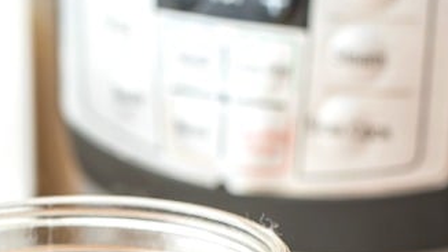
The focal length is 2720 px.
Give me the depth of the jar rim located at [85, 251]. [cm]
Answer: I'd estimate 55 cm.
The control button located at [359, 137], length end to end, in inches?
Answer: around 1 in
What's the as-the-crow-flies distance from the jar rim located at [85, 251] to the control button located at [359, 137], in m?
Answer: Somewhere around 0.11 m.
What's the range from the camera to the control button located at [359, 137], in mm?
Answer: It's about 640 mm away.
